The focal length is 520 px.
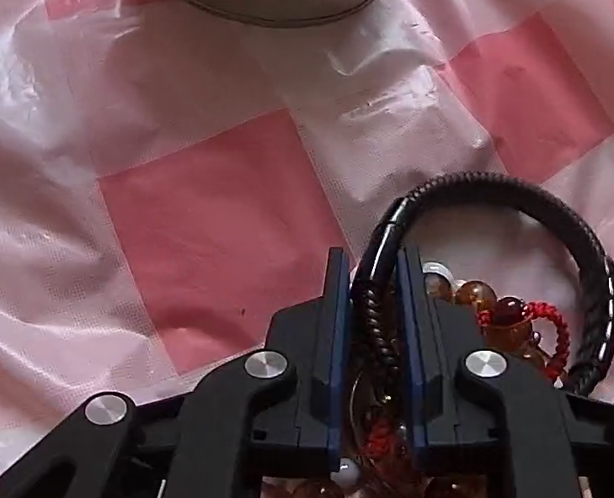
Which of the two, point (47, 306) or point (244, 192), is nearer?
point (47, 306)

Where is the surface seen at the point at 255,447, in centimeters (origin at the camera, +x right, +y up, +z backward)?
(-0.8, -3.0, -7.3)

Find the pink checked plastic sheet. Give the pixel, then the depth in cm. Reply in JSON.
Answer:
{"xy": [201, 198], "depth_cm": 13.3}

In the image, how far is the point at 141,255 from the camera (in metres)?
0.126

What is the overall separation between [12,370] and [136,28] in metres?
0.104

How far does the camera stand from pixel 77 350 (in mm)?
114

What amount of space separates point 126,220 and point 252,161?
0.123 ft

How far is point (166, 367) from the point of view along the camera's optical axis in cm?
11.9

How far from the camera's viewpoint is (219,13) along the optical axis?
0.154 metres

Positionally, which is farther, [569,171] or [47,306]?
[569,171]

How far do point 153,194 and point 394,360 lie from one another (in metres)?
0.072

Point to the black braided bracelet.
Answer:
(597, 267)

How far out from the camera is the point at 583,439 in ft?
0.224

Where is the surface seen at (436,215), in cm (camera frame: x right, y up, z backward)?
(3.7, 0.9, -14.4)

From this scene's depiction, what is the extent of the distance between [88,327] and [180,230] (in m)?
0.035

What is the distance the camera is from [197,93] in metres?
0.141

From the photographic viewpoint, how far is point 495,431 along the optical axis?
7.2 cm

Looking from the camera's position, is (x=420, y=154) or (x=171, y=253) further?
(x=420, y=154)

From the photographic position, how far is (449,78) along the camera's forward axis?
16.1cm
